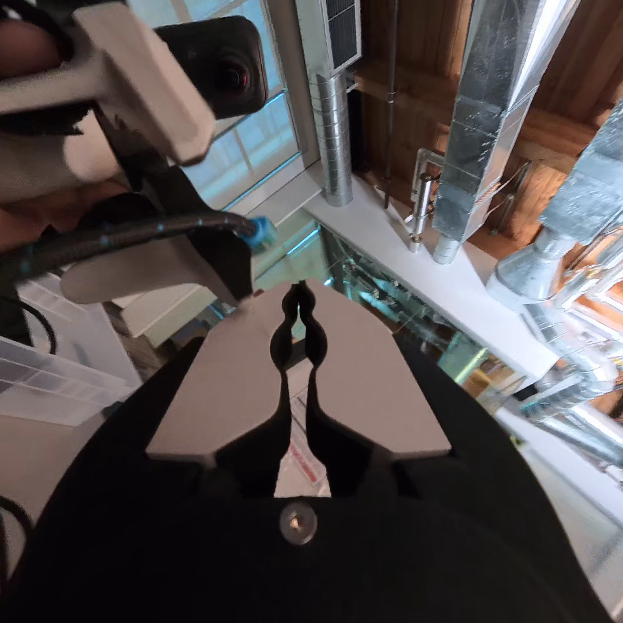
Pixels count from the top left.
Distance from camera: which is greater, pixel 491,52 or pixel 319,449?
Pixel 491,52.
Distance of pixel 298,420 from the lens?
52.4 cm.
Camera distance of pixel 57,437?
41.3 cm.
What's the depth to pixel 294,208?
367.9 cm.
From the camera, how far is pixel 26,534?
27.0 cm.
